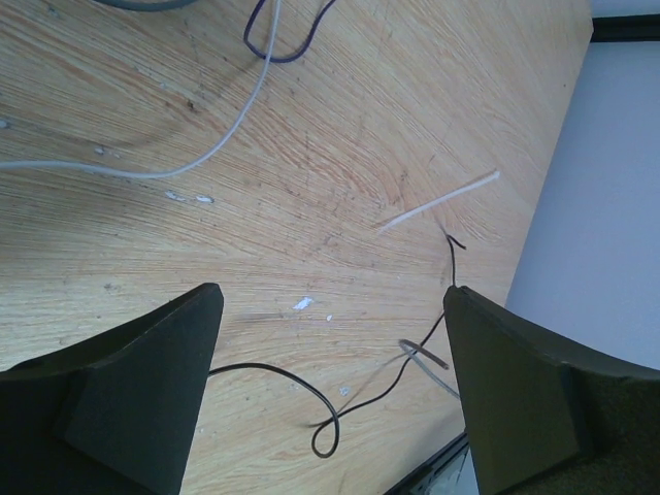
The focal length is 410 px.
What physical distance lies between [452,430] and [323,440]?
1.306ft

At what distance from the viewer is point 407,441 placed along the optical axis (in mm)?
502

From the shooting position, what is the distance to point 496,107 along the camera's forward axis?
42.4 centimetres

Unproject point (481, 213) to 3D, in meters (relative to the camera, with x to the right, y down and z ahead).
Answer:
(0.177, -0.041, 0.475)

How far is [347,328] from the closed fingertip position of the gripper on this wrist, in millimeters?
172

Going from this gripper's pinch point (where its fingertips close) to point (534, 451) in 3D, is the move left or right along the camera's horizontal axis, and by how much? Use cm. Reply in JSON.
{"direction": "right", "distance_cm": 4.8}

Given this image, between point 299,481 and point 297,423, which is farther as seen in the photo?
point 299,481

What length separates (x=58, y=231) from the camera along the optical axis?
0.14 metres

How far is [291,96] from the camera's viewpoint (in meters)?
0.21

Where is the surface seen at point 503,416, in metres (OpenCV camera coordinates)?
(0.041, 0.040, 0.095)

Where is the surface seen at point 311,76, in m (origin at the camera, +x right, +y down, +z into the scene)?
(-0.010, -0.093, 0.217)

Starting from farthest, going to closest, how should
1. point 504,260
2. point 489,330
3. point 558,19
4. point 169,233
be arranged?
point 504,260
point 558,19
point 169,233
point 489,330

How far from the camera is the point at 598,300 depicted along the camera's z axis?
664 millimetres

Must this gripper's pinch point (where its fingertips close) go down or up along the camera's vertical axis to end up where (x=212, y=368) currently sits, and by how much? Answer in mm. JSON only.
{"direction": "down", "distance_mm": 48}

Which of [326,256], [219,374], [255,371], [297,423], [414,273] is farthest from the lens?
[414,273]

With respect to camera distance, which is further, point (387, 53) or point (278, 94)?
point (387, 53)

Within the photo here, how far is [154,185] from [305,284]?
121mm

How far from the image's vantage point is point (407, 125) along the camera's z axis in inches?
11.90

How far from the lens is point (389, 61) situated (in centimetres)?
26.5

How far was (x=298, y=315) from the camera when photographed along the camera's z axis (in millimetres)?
264

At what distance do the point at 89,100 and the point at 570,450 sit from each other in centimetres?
16.9

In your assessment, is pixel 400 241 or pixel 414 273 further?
pixel 414 273

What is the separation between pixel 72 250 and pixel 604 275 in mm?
751

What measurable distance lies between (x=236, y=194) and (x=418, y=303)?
260 millimetres

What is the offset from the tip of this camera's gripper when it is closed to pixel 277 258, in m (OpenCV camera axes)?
(-0.024, -0.012, 0.085)

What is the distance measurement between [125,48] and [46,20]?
0.02 m

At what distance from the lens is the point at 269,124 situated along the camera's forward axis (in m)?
0.20
